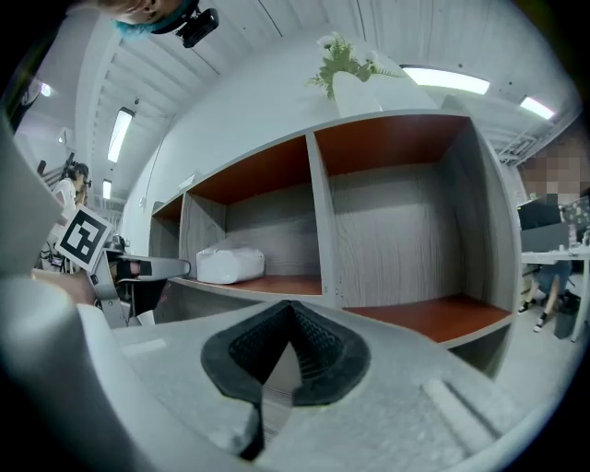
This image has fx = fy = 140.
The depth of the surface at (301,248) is 11.4 in.
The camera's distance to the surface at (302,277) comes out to 10.1 in.
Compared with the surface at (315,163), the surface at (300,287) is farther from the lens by 1.1 in.
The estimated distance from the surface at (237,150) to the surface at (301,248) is 15.1 in.
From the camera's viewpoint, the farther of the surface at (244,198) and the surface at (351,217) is the surface at (244,198).
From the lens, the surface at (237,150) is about 15.7 in away.
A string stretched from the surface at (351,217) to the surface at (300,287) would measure 6.4 in.
